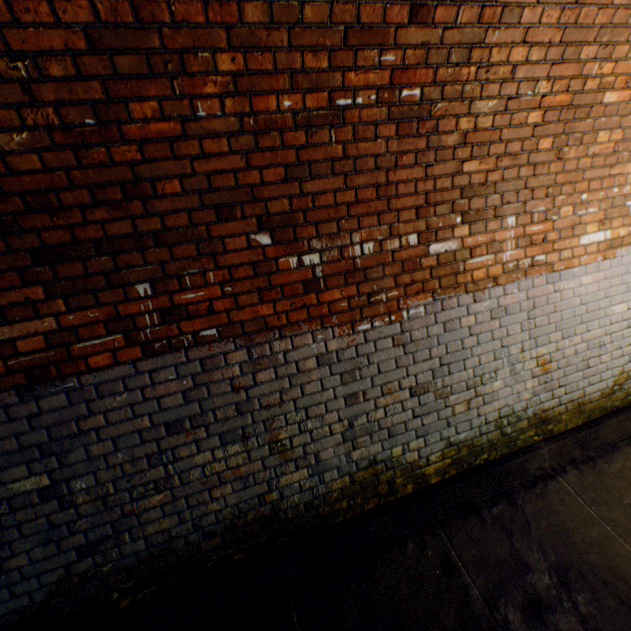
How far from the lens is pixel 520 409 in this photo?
2.91 meters

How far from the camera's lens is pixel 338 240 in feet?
7.27

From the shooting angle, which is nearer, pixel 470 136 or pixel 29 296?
pixel 29 296

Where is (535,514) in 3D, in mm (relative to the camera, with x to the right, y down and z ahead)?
(1829, 1649, 2619)

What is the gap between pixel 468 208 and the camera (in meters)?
2.46

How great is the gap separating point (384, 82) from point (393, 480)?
289cm

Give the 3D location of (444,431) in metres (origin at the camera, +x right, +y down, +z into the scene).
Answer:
(1.11, 1.00, 2.71)

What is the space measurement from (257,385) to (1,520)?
5.55 ft

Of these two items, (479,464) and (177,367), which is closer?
(177,367)

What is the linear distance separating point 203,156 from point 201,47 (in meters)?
0.49

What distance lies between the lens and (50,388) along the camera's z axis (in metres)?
1.88

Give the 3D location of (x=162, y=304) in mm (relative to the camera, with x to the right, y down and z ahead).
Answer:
(-960, -71, 1977)

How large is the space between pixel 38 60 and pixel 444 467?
3.67 metres

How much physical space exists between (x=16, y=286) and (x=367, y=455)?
2564mm

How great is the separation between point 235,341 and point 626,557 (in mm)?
3290

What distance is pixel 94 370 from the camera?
1.93 m

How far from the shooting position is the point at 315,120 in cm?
191

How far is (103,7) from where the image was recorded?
138cm

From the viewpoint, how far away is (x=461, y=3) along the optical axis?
5.89 ft

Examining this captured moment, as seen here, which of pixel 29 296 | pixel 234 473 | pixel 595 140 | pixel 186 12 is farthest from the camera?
pixel 595 140

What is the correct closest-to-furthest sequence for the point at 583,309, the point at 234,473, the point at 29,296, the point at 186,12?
the point at 186,12
the point at 29,296
the point at 234,473
the point at 583,309

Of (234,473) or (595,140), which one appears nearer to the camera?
(234,473)

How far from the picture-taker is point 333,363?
2359mm
